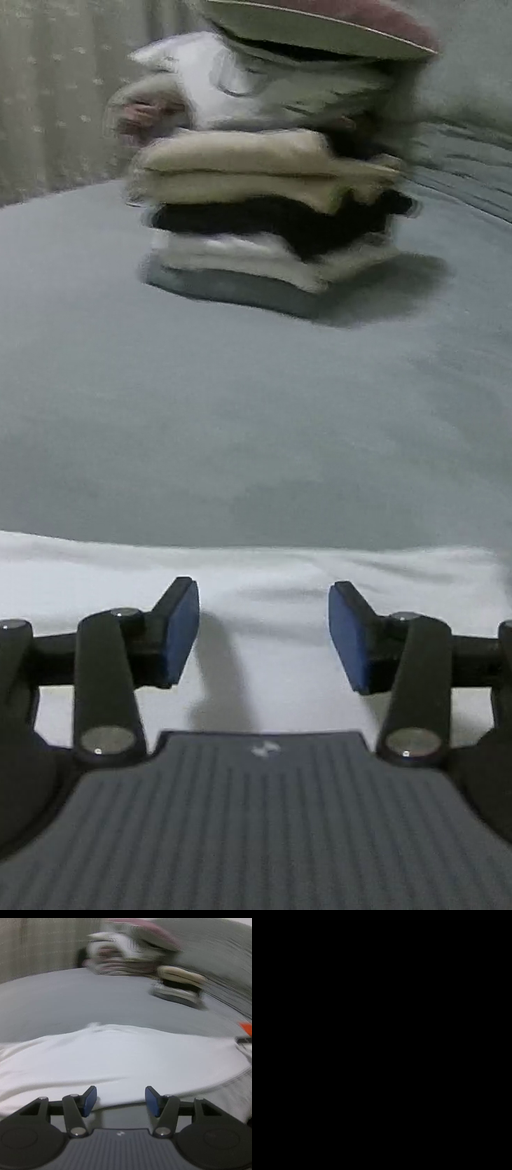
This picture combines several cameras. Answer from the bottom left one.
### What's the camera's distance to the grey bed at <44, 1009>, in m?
It's roughly 0.376 metres from the lens.

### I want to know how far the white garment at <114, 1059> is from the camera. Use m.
Approximately 0.225 metres.

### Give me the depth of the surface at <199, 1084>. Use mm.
Looks like 198 millimetres.

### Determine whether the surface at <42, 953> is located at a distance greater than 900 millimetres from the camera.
Yes

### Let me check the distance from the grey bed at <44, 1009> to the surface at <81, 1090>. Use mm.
Roughly 324 millimetres in a straight line.

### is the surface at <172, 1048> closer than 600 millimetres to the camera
Yes

